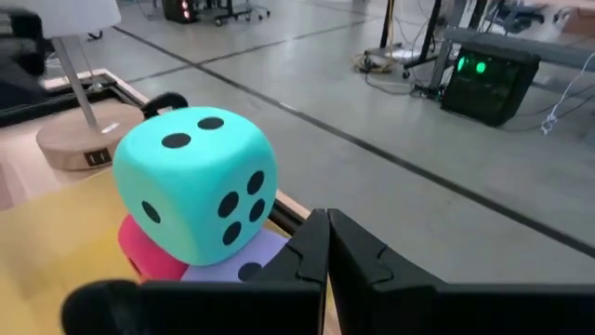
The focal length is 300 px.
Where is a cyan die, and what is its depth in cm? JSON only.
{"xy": [195, 167], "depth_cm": 16.6}
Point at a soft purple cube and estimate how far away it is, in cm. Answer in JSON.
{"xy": [236, 269], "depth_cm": 20.5}
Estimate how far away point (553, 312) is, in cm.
3.5
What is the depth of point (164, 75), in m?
2.871
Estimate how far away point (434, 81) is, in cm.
271.4
